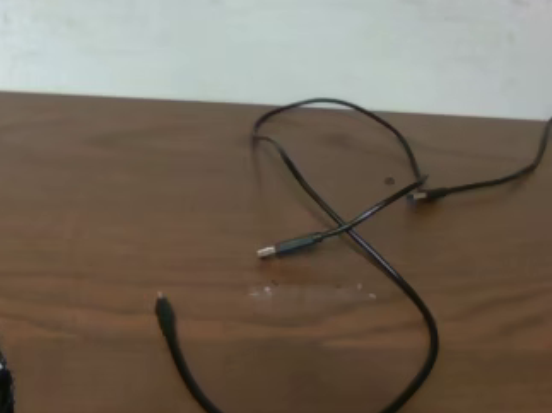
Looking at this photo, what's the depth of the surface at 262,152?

522 millimeters

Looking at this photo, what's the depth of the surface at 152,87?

593 millimeters

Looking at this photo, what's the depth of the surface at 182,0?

545 millimeters

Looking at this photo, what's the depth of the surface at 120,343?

318 millimeters

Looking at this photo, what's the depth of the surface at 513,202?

468 millimeters

